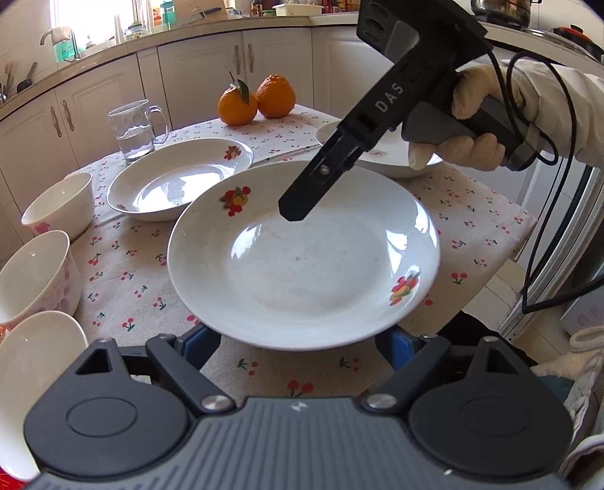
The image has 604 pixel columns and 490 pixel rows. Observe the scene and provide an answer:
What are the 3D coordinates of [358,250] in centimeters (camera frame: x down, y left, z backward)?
(-0.2, -4.1, -19.1)

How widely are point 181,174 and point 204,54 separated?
971 mm

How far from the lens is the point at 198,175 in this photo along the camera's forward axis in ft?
1.116

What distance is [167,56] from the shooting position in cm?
84.5

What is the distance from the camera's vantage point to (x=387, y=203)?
0.204m

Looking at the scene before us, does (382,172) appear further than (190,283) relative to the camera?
Yes

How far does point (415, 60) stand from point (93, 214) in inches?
14.10

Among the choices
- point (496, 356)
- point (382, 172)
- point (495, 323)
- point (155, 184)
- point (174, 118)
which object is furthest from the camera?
point (174, 118)

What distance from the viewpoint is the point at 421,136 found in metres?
0.170

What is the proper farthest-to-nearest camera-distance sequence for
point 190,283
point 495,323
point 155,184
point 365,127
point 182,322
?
point 495,323, point 155,184, point 182,322, point 190,283, point 365,127

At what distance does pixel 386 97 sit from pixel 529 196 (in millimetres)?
888

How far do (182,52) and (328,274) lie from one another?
119.9 centimetres

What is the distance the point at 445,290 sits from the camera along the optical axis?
0.192 metres

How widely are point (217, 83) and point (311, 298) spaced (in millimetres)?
1231

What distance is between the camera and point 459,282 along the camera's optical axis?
19.6 cm

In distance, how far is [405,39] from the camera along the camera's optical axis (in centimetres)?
13.9

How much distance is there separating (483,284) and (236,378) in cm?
19.8

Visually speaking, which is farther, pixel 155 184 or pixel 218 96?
pixel 218 96

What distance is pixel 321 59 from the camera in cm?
114.6

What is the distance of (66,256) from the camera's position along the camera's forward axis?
16.3 centimetres

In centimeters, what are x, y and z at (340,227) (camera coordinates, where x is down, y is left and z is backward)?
(-1.9, -3.1, -20.9)

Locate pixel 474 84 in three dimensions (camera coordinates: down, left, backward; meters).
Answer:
(-0.112, -0.116, -0.134)

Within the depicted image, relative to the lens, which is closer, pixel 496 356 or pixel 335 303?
pixel 496 356
